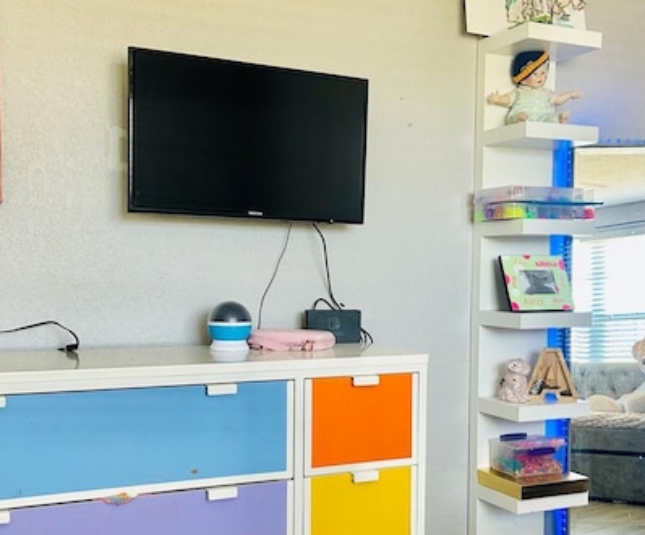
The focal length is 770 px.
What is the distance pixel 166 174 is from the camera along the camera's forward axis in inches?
82.6

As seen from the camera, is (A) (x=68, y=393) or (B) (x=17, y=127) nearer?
(A) (x=68, y=393)

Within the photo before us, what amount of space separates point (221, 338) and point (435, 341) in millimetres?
886

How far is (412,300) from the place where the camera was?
2608 mm

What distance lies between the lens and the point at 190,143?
83.8 inches

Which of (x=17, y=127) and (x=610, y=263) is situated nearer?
(x=17, y=127)

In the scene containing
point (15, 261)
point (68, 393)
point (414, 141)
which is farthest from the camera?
point (414, 141)

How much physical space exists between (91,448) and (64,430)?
8 cm

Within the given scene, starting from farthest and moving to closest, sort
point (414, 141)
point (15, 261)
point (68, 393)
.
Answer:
point (414, 141) > point (15, 261) > point (68, 393)

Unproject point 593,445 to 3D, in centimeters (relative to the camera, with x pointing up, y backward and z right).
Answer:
(-64, -280, 97)

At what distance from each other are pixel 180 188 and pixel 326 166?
0.47 m

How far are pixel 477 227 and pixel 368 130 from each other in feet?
1.71

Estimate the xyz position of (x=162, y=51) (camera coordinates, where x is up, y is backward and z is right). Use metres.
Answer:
(0.59, -2.14, -0.44)

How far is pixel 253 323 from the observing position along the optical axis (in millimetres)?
2346

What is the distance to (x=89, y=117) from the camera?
83.6 inches

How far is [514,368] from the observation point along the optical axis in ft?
8.62

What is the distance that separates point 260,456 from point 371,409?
0.33 metres

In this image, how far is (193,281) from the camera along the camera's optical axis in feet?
7.41

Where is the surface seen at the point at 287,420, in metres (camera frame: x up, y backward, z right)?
(-0.38, -1.91, -0.09)

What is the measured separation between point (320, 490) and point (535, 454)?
0.97 m

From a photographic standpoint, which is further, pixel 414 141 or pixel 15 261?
pixel 414 141

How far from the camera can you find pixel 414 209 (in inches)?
103

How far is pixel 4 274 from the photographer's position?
201 centimetres
